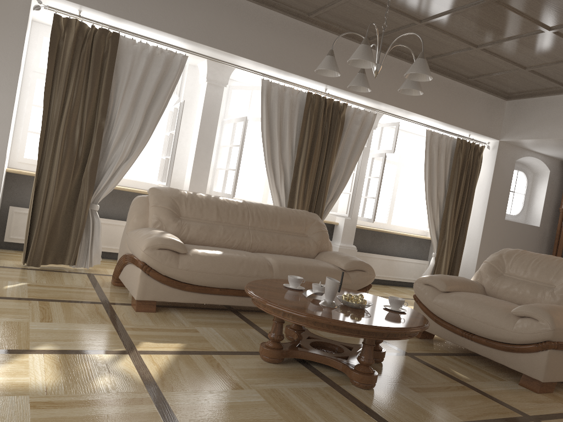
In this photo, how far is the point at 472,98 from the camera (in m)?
6.41

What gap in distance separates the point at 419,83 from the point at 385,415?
2030 mm

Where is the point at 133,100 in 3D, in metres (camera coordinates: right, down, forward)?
(-1.39, -1.04, 4.59)

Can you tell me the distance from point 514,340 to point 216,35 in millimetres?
3692

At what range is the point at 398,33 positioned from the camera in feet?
16.8

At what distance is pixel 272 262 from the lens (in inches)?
156

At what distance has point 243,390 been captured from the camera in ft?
7.86

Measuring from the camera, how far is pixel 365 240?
274 inches

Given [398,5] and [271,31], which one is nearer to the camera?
[398,5]

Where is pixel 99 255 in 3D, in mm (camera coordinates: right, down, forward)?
(-1723, 418, 4609)

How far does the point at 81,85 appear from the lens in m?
4.33

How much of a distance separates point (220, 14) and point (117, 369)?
3573mm

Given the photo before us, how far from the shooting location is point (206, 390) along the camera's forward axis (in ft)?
7.60

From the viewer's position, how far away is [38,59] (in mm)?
4927

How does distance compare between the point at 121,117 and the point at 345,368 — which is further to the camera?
the point at 121,117

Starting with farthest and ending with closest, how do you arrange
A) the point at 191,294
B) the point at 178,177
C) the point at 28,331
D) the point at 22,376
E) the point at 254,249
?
1. the point at 178,177
2. the point at 254,249
3. the point at 191,294
4. the point at 28,331
5. the point at 22,376

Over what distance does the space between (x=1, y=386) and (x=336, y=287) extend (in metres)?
1.72

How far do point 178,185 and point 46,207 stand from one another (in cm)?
163

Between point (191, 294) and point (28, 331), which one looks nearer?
point (28, 331)

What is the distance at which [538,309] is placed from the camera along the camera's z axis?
3.29m

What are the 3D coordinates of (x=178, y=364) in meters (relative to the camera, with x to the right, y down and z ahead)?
(-0.55, 0.82, 2.60)

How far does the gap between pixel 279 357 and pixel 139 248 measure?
4.37 ft

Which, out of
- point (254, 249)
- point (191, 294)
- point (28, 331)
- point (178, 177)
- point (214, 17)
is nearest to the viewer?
point (28, 331)
